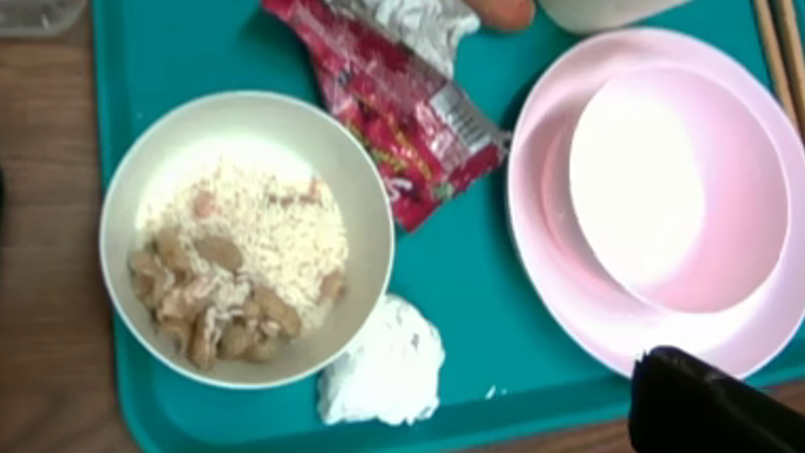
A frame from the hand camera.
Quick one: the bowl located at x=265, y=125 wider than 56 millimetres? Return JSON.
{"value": true}
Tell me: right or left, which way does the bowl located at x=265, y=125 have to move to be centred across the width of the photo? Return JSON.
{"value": "right"}
